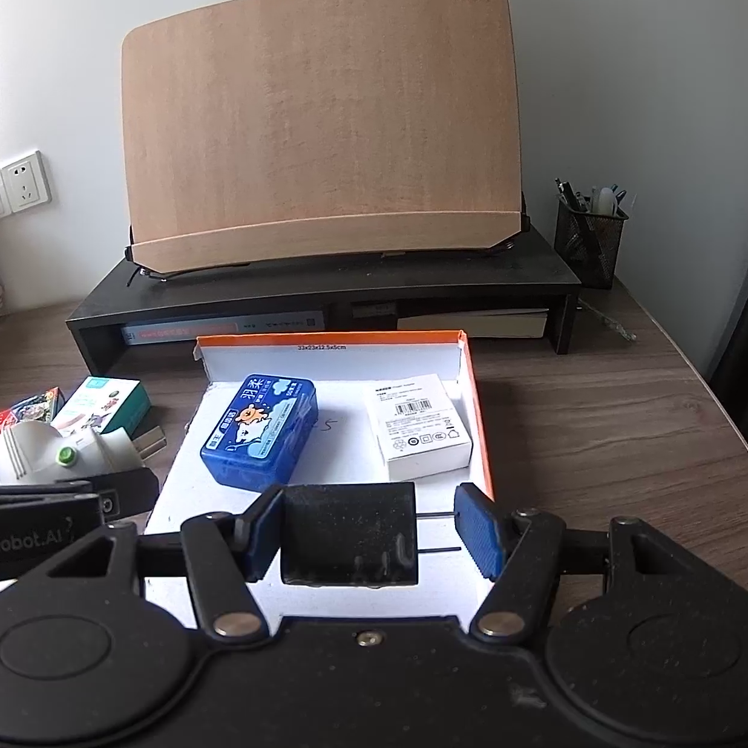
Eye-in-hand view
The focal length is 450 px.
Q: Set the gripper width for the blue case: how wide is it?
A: 6 centimeters.
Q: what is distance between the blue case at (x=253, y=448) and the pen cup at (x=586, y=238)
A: 43 centimeters.
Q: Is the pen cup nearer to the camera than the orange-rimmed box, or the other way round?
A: The orange-rimmed box.
